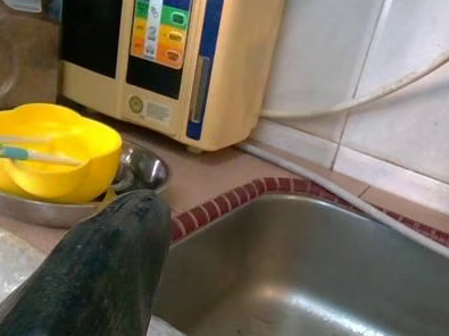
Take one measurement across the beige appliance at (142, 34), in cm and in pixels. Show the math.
Actual size ~ 24.8 cm
Edge pixels: (62, 33), (276, 36)
Size in the image = sqrt((276 - 62)**2 + (36 - 33)**2) = 214 px
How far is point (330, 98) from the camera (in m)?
0.58
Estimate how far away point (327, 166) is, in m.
0.60
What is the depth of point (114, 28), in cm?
49.0
